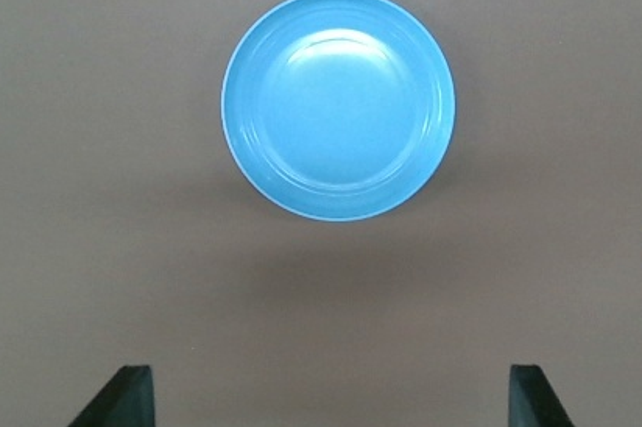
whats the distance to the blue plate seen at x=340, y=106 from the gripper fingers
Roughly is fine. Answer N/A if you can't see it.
380 mm
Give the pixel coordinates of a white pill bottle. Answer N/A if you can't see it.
N/A
